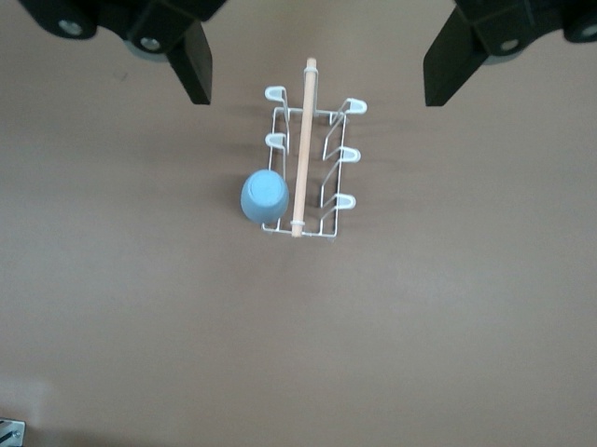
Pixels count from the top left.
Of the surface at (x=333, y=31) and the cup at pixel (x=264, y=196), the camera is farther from the surface at (x=333, y=31).
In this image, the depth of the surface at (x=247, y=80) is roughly 27 in.
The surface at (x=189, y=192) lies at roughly 26 in from the camera.
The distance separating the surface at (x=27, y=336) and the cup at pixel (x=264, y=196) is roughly 21 in.
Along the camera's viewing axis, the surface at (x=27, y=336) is 26 in out.
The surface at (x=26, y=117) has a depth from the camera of 27 in.
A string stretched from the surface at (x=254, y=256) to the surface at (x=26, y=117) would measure 20 in.
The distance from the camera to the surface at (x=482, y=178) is 26 in.
